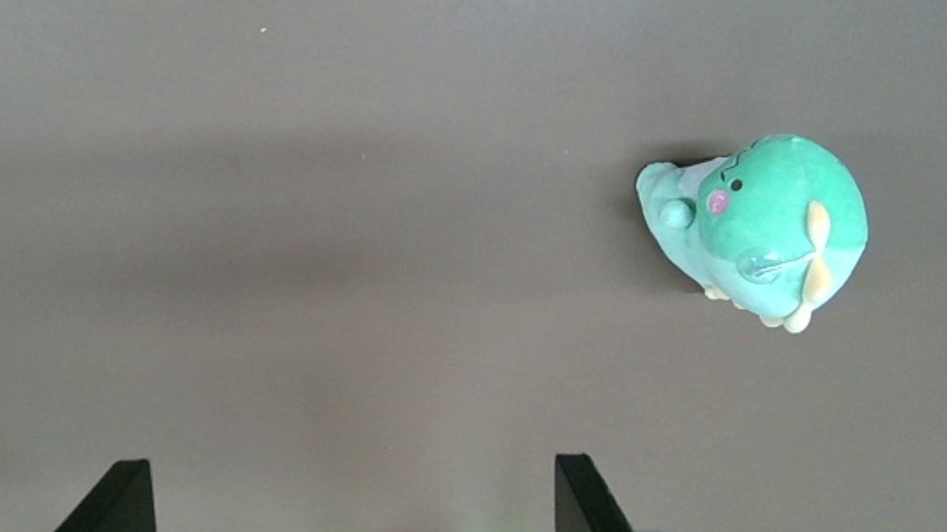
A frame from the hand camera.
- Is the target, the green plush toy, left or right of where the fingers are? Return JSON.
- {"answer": "right"}
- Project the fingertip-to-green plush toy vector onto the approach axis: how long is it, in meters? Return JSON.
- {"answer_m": 0.274}
